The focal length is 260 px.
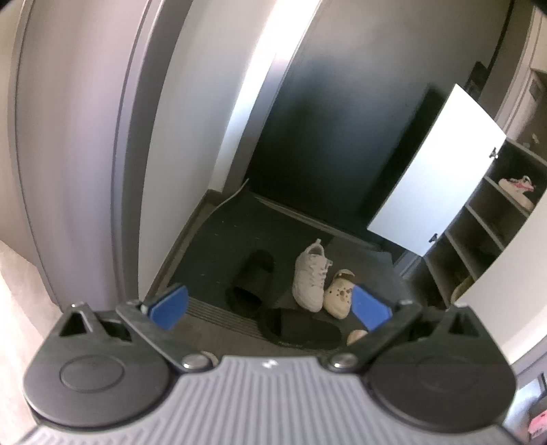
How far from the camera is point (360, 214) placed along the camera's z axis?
127.9 centimetres

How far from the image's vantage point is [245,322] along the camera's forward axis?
696 mm

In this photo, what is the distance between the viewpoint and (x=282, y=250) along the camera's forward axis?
1.01 m

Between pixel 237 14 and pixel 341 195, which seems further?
pixel 341 195

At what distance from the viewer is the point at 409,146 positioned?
3.472 feet

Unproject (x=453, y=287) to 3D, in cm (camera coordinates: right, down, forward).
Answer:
(88.9, 30.1, 98.7)

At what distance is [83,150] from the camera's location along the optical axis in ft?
0.71

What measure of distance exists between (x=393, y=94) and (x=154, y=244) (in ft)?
3.63

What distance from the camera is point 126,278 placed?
13.81 inches

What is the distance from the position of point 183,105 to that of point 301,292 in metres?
0.67

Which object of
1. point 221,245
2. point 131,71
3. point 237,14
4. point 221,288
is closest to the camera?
point 131,71

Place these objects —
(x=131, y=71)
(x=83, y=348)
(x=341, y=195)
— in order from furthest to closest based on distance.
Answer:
(x=341, y=195) → (x=131, y=71) → (x=83, y=348)

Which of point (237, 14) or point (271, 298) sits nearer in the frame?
point (237, 14)

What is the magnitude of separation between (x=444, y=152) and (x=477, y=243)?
0.58 meters

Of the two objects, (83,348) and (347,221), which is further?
(347,221)

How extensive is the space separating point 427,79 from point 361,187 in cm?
64.8

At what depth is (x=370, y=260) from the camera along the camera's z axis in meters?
1.22

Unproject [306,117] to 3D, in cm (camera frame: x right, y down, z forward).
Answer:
(15.1, -47.5, 104.2)

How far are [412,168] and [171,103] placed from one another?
943mm

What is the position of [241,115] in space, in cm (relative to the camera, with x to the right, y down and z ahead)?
(-11.3, -40.2, 86.4)

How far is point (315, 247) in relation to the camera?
3.094ft

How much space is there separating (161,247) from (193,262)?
212 mm

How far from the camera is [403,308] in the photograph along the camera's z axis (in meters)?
0.09
